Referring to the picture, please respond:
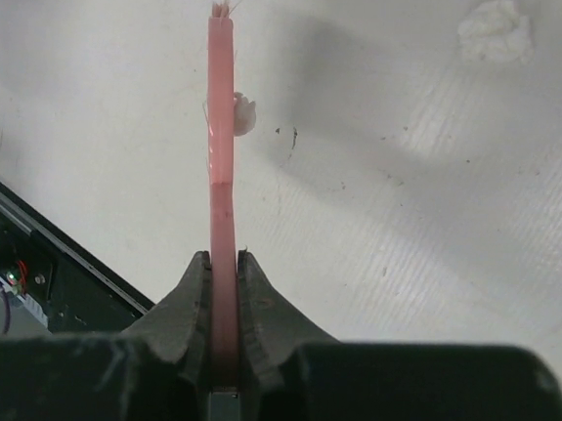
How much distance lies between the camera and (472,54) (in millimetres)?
287

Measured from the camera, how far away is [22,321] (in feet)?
1.963

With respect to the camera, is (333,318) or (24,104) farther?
(24,104)

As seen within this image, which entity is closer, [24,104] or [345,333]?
[345,333]

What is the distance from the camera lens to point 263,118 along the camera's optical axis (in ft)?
1.180

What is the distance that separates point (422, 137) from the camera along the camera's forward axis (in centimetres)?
31.1

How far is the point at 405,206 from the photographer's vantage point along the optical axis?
325mm

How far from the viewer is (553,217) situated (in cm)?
28.7

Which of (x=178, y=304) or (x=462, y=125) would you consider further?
(x=462, y=125)

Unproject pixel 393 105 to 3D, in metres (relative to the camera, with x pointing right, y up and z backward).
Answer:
(0.079, 0.076, -0.315)

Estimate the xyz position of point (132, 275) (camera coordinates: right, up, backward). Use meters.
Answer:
(-0.172, -0.075, -0.466)

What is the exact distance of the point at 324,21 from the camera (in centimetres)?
32.3

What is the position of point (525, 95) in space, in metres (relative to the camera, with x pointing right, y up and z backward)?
(0.150, 0.072, -0.281)

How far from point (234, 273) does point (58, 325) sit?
54.6 cm

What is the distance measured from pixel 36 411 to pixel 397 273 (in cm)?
32.6

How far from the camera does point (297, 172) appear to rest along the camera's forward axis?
0.356 meters

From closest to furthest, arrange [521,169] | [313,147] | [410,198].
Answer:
1. [521,169]
2. [410,198]
3. [313,147]

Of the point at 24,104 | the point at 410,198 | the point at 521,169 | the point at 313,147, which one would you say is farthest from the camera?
the point at 24,104

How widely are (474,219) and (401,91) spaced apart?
10.2cm

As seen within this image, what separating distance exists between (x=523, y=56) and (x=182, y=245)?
31.9cm

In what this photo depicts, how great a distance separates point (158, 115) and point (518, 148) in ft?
0.997

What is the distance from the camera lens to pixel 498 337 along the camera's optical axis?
31.4cm

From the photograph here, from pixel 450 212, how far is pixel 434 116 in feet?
0.222
